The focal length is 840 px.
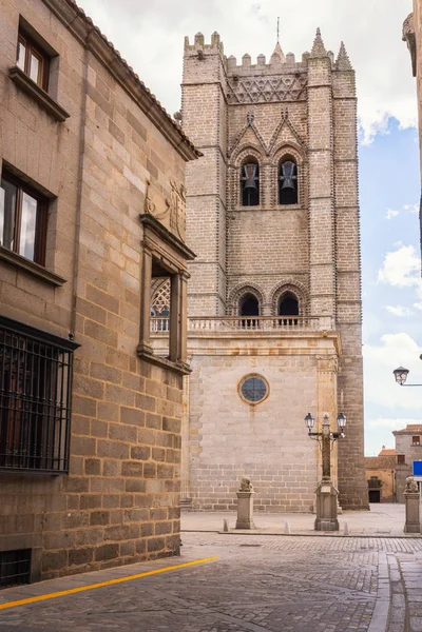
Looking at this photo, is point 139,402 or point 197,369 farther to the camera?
point 197,369

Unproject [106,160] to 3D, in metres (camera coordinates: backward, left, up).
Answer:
(-10.86, 1.36, 2.02)

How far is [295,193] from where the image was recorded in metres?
44.4

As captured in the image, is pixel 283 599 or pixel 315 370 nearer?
pixel 283 599

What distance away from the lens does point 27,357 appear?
867 centimetres

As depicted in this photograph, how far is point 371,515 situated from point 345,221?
1638cm

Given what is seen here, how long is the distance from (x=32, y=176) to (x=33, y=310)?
4.89ft

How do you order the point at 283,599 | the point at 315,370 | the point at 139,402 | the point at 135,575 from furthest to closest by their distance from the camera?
the point at 315,370, the point at 139,402, the point at 135,575, the point at 283,599

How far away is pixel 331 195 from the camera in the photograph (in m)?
41.8

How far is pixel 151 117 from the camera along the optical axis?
487 inches

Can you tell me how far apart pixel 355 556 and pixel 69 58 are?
8714 millimetres

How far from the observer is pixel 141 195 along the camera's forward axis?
11898mm

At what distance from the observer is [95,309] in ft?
33.6

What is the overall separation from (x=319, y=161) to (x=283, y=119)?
3919 mm

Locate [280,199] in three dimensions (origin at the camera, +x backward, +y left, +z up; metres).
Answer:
(-44.53, -3.68, 6.21)

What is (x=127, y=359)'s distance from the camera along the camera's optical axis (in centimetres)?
1099

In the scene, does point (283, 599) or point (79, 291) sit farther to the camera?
point (79, 291)

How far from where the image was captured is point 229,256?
4328 centimetres

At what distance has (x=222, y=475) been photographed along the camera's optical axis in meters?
29.4

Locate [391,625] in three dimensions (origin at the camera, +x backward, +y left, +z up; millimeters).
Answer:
(-6691, -1448, -2478)

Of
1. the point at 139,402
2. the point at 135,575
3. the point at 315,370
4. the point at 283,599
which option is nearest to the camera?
the point at 283,599

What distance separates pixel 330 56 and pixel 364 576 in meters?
39.0

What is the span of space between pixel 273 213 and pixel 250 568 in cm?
3370
